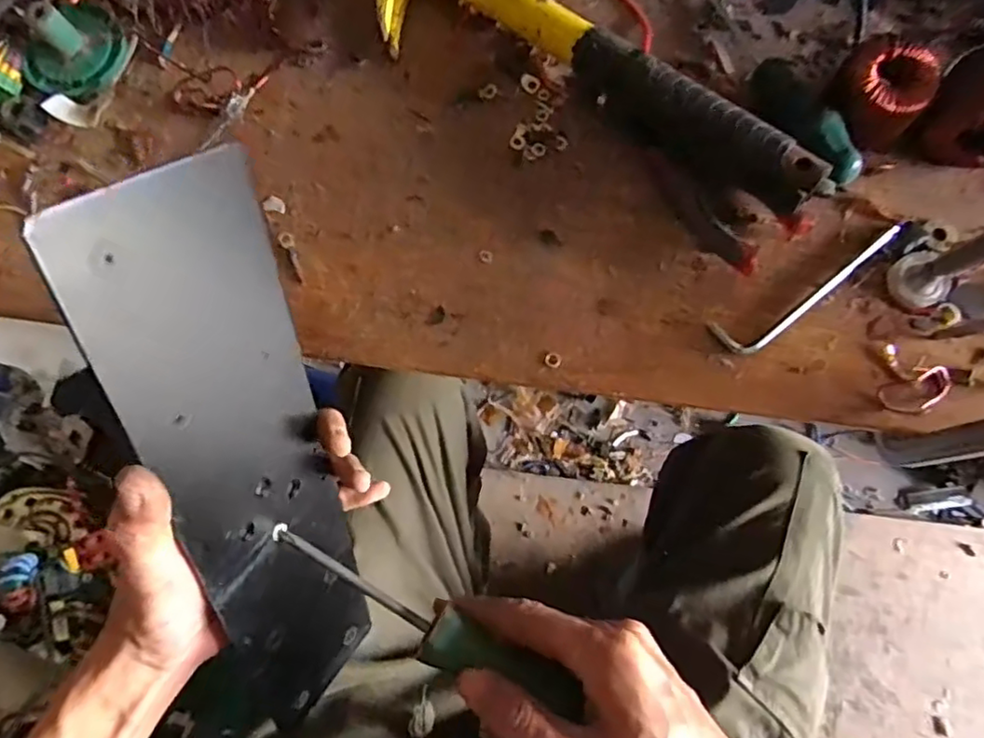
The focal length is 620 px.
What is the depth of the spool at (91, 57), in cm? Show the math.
Edges: (24, 53), (132, 53)
Actual size ≈ 6.7 cm
Size in the image = 132 − 24 = 108 px
Distance = focal length × actual size ÷ size in the image = 620 × 6.7 ÷ 108 = 38.5 cm
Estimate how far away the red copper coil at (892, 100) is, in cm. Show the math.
Edges: (936, 54), (853, 142)
Actual size ≈ 6.8 cm
Size in the image = √((936 − 853)² + (142 − 54)²) = 121 px
Distance = focal length × actual size ÷ size in the image = 620 × 6.8 ÷ 121 = 34.8 cm
